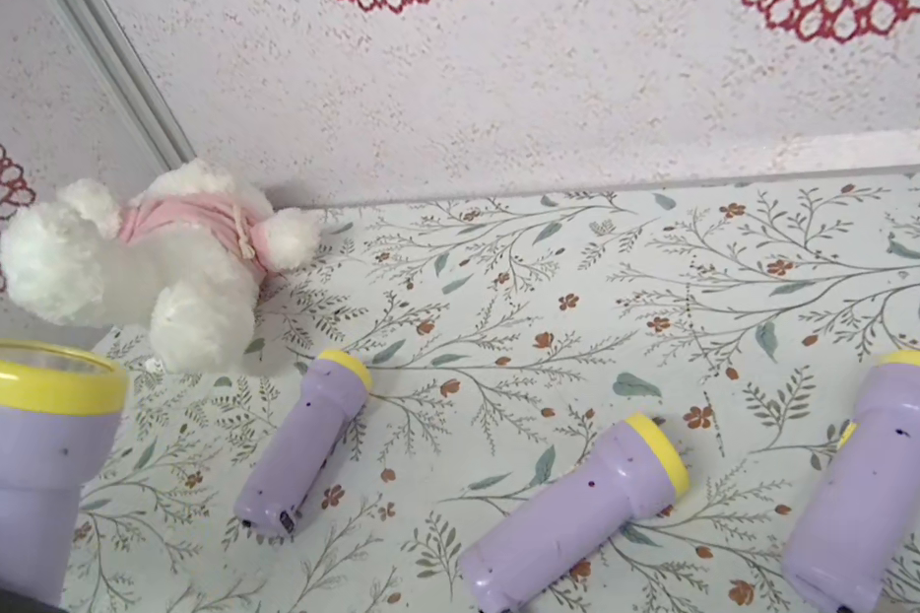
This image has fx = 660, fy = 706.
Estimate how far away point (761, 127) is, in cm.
55.1
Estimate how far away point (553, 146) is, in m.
0.64
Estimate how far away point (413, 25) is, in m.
0.61
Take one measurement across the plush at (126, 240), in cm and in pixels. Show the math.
Physical span ≈ 18.2 cm
Edges: (37, 203), (258, 295)
Span in pixels = √((258 - 37)² + (295 - 203)²) = 239 px
